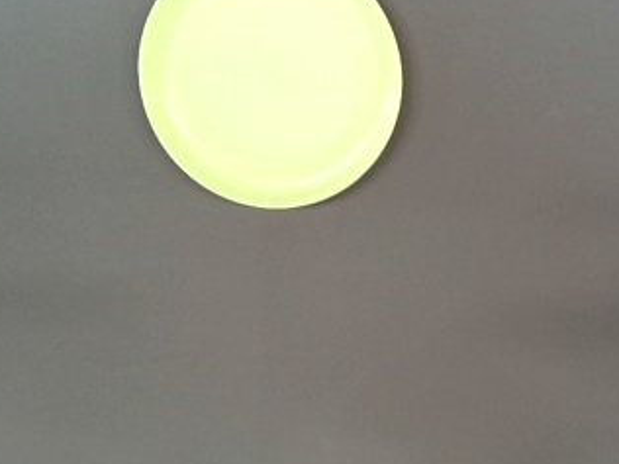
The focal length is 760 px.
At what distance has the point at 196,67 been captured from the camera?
56.6 centimetres

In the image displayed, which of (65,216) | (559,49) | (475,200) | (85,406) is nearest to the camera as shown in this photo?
(559,49)

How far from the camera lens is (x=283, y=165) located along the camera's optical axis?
0.578 meters

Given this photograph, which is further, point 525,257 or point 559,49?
point 525,257

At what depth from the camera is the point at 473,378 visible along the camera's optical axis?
2.005 feet

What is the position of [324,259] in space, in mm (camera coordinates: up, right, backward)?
(-22, 13, -599)

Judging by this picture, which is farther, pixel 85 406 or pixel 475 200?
pixel 85 406

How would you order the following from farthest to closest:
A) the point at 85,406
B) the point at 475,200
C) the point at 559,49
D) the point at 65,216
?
1. the point at 85,406
2. the point at 65,216
3. the point at 475,200
4. the point at 559,49

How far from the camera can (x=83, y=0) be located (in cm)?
56.7

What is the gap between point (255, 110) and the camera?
57.0 centimetres

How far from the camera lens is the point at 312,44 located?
0.552 meters

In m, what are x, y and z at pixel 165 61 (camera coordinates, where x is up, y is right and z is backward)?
(0.121, -0.100, -0.564)

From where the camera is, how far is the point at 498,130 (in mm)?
553

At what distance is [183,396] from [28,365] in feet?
0.422

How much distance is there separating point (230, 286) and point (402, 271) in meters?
0.137

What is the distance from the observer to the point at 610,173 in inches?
21.68

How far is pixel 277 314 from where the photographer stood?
61.7 cm

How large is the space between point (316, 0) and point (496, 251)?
0.229 metres

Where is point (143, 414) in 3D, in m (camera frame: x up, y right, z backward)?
(-0.154, -0.137, -0.657)

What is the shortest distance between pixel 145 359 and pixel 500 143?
0.335 meters

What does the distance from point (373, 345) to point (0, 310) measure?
11.84 inches

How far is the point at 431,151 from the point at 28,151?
0.995 feet

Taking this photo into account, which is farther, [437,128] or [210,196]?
[210,196]
